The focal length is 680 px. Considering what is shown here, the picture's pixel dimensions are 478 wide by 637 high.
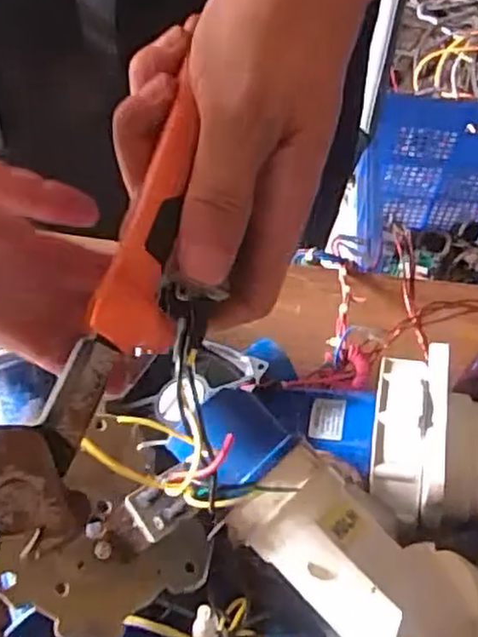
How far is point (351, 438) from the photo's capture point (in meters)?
0.38

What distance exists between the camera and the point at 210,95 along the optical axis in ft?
0.68

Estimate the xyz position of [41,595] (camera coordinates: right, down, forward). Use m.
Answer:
(-0.076, 0.108, 0.270)

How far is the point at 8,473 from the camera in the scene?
18.0 cm

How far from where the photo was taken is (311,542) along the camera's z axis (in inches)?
10.59

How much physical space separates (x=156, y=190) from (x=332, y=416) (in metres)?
0.21

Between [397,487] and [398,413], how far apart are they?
1.53 inches

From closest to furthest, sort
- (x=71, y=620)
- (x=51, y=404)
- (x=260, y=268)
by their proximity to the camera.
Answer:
(x=51, y=404), (x=260, y=268), (x=71, y=620)

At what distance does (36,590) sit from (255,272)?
152 mm

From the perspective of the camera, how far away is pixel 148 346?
203mm

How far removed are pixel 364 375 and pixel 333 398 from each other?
0.06m

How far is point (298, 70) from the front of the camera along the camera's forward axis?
0.666 feet

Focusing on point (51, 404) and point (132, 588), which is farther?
point (132, 588)

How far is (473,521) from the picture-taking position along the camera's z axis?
36.1cm

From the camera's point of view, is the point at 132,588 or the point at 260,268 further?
the point at 132,588

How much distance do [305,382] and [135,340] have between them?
268 millimetres

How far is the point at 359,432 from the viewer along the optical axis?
1.233 feet

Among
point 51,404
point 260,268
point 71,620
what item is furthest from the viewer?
point 71,620

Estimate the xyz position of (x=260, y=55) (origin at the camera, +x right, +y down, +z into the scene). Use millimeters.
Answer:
(7, -77, 200)

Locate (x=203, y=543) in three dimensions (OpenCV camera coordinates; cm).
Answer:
(-1.6, 10.4, 31.4)

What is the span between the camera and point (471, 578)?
298 mm

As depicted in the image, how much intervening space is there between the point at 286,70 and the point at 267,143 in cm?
2.2
